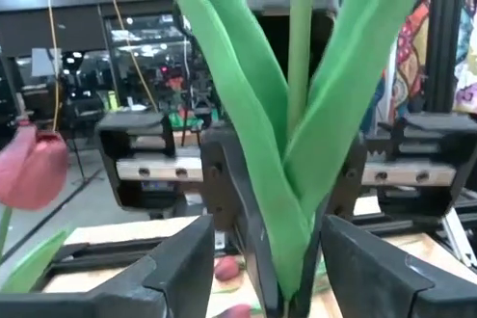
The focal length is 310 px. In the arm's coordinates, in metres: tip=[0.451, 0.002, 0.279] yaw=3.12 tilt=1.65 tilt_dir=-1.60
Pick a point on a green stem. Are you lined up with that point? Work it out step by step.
Green stem: at (297, 58)
Spot straight below the gripper: (268, 238)
Offset right in the picture ~ 0.009 m
Offset up in the picture ~ -0.016 m, after correcting for the viewing angle (in raw pixels, the point is above the landing spot)
Picture right, in the arm's axes = (cos(yaw), sin(yaw)) = (cos(3.12), sin(3.12)) = (-1.000, 0.022)
Picture up, in the arm's axes = (-sin(yaw), cos(yaw)) = (-0.022, -1.000)
Move = offset right * picture right + offset up * picture up = 0.009 * (-1.000, 0.022) + (-0.016) * (-0.022, -1.000) = (-0.009, 0.016) m
Target = tip + move = (0.451, 0.002) + (-0.009, 0.016) = (0.442, 0.018) m
Distance to move = sqrt((-0.009)**2 + 0.016**2) = 0.018 m
Lined up (within 0.02 m)? 0.018 < 0.02, so yes
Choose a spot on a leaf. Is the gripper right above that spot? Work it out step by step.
Leaf: at (29, 269)
Spot straight below the gripper: (268, 238)
Offset right in the picture ~ -0.144 m
Offset up in the picture ~ 0.068 m, after correcting for the viewing angle (in raw pixels, the point is below the landing spot)
Picture right, in the arm's axes = (cos(yaw), sin(yaw)) = (cos(3.12), sin(3.12)) = (-1.000, 0.022)
Picture up, in the arm's axes = (-sin(yaw), cos(yaw)) = (-0.022, -1.000)
Move = offset right * picture right + offset up * picture up = -0.144 * (-1.000, 0.022) + 0.068 * (-0.022, -1.000) = (0.143, -0.071) m
Target = tip + move = (0.451, 0.002) + (0.143, -0.071) = (0.594, -0.069) m
Distance to move = sqrt(0.143**2 + (-0.071)**2) = 0.160 m
Lined up (within 0.02 m)? 0.160 >= 0.02, so no
